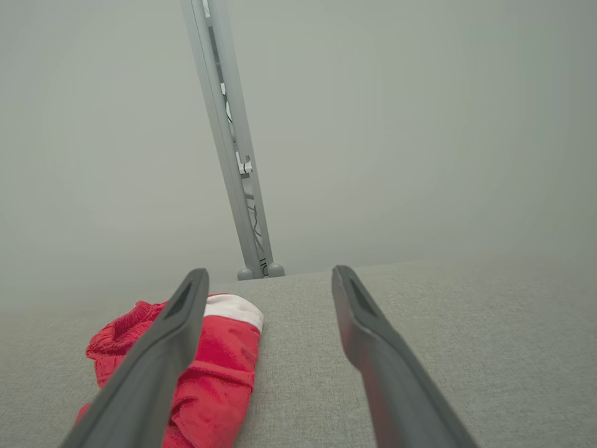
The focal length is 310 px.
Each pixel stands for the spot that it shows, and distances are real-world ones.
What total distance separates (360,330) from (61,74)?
741 mm

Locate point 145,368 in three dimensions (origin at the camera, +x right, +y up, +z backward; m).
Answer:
(-0.033, -0.031, -0.064)

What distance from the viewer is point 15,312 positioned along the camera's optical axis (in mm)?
444

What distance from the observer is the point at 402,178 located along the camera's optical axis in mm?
644

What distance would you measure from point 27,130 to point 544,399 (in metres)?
0.881

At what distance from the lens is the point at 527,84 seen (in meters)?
0.571

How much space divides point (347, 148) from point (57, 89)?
0.591 m

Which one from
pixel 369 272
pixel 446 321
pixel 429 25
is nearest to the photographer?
pixel 446 321

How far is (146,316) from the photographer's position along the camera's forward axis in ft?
0.963

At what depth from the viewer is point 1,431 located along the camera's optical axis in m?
0.228

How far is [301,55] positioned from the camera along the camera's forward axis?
1.837 feet

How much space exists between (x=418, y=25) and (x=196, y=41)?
39.2 cm

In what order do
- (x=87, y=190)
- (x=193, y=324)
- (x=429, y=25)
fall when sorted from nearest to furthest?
(x=193, y=324), (x=429, y=25), (x=87, y=190)

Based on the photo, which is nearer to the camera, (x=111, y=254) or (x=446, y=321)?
(x=446, y=321)

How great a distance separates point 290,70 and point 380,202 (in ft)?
1.041

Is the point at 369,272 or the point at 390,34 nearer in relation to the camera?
the point at 369,272

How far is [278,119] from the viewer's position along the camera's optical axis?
1.981 ft

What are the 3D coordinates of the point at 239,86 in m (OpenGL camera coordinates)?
(-0.113, 0.262, -0.578)

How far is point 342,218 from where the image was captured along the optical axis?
0.681m

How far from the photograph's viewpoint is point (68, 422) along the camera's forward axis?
0.761ft

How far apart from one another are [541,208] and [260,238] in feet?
1.902

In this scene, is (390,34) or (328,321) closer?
(328,321)

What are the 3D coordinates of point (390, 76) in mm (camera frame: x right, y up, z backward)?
(166, 267, -572)
